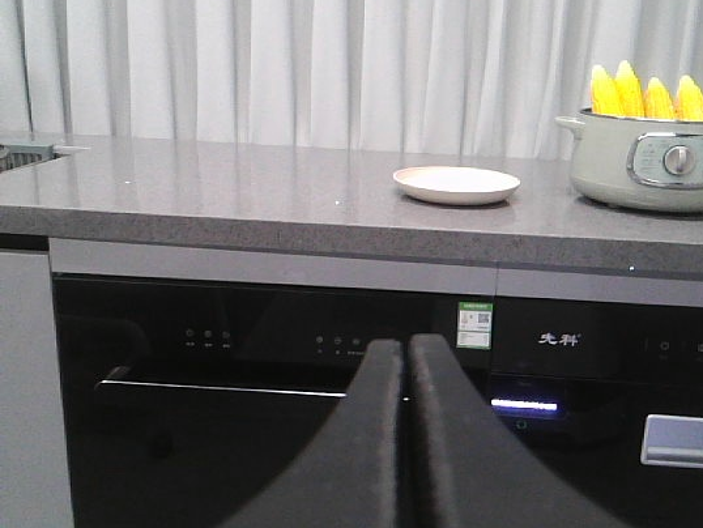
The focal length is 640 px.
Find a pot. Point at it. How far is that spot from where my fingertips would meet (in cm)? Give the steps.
Where the fingertips would meet: pixel (405, 382), depth ≈ 12.0 cm
Pot: pixel (660, 165), depth ≈ 88.1 cm
Forward = object depth - fingertip depth = 88.1 - 12.0 = 76.1 cm
Right of the fingertips ≈ 34.8 cm
Down from the fingertips ≈ -10.6 cm
Straight-line distance = √(forward² + right² + down²) = √(76.1² + 34.8² + (-10.6)²) = 84.3 cm
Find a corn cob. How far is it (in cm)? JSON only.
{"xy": [693, 106], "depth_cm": 101.4}
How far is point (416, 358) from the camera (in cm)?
10.6
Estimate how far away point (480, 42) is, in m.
1.38
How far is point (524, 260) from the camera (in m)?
0.82
